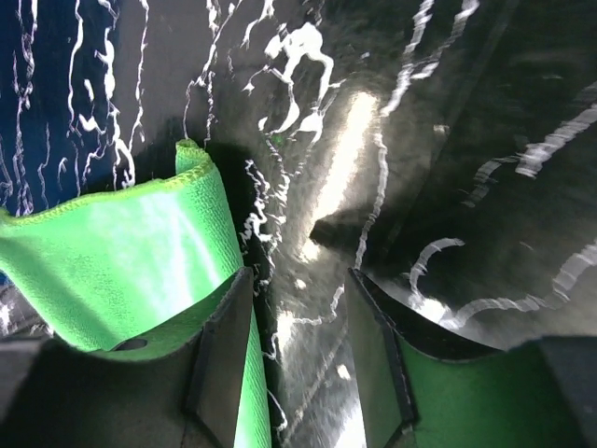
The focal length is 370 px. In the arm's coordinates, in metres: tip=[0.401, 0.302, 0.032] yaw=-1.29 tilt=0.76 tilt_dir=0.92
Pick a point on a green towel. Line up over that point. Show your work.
Green towel: pixel (106, 265)
Going straight down, the gripper lands at: (319, 260)
Gap right in the picture: about -0.139 m
Gap up in the picture: about -0.023 m
Picture right, in the arm's axes = (cos(yaw), sin(yaw)) = (cos(-1.29), sin(-1.29)) = (0.277, -0.961)
Picture up, in the arm's axes = (-sin(yaw), cos(yaw)) = (0.961, 0.277)
Move = gap right * picture right + gap up * picture up = -0.139 * (0.277, -0.961) + (-0.023) * (0.961, 0.277) = (-0.061, 0.127) m
New position = tip + move = (0.401, 0.302) + (-0.061, 0.127) = (0.340, 0.429) m
Length of the move = sqrt((-0.061)^2 + 0.127^2) = 0.141 m
Already lined up (within 0.02 m)? 0.141 >= 0.02, so no
